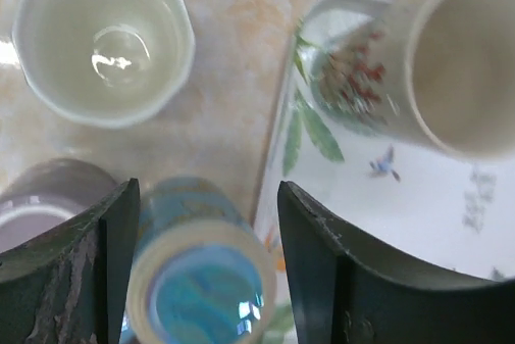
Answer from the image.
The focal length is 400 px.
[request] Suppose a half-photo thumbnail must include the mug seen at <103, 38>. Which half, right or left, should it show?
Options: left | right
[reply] left
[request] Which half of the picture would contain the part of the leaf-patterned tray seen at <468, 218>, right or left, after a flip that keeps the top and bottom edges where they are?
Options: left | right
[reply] left
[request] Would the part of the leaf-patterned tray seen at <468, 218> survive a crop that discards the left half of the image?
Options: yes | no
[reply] yes
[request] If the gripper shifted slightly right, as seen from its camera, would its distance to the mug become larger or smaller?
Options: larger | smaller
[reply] larger
